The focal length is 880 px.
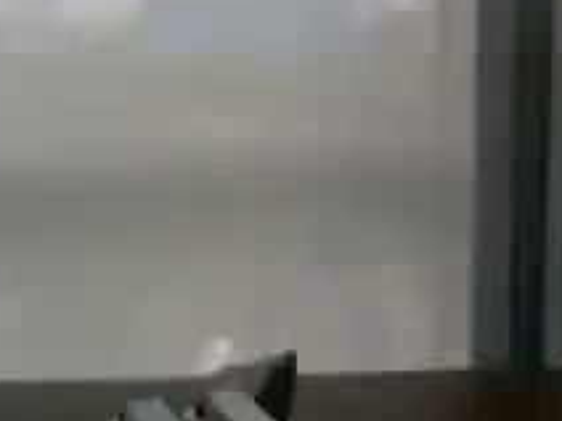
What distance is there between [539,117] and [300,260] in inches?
7.25

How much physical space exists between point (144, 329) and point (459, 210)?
0.226 metres

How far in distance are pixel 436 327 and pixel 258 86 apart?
0.662 feet

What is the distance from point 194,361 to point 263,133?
163 mm

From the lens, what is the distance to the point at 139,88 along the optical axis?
22.59 inches

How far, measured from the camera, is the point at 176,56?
22.33 inches

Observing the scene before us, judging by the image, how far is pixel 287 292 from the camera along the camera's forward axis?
59.7 cm

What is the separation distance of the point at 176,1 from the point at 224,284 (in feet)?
0.614

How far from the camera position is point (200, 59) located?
1.858ft

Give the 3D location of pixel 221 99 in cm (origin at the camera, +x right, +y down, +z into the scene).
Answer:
(-3.6, -7.2, 57.1)

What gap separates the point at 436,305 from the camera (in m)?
0.591

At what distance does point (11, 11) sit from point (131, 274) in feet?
0.599

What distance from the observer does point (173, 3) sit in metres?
0.560

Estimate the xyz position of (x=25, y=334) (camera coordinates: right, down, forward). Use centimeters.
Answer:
(-16.6, 8.2, 61.9)

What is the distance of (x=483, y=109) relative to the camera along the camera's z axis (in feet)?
1.818

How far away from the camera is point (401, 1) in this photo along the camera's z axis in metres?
0.546

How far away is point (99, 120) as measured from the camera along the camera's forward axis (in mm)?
581

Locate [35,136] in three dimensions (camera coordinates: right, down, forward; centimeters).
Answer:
(-15.3, -4.8, 58.7)
